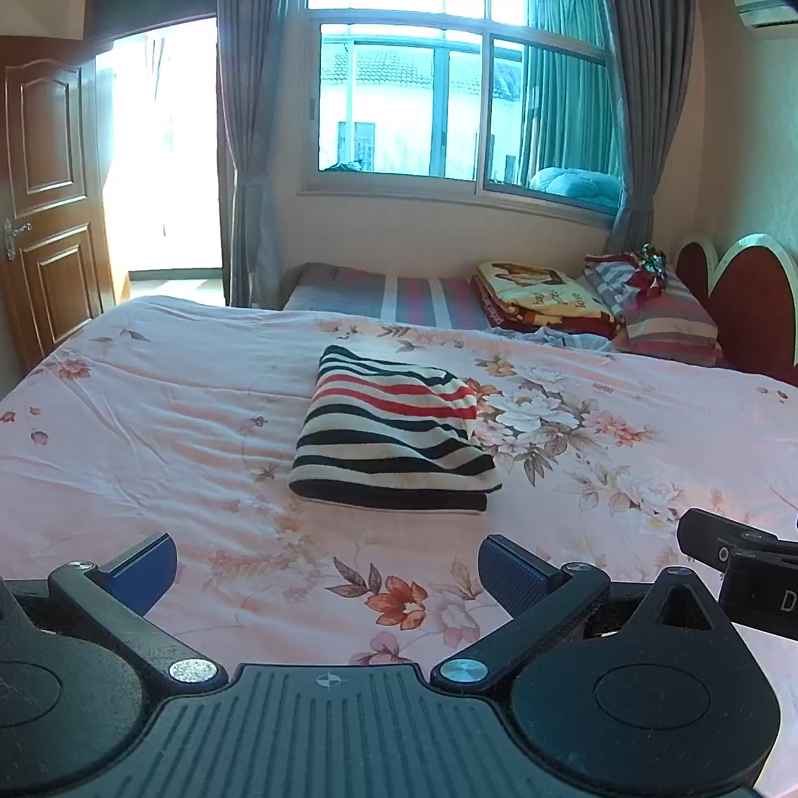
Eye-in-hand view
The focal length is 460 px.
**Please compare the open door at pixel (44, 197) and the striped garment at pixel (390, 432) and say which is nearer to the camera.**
The striped garment.

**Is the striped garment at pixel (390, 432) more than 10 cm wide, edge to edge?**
Yes.

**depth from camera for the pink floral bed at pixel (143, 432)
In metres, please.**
0.539 m.

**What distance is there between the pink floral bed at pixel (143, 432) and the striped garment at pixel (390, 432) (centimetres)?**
30.0 cm.

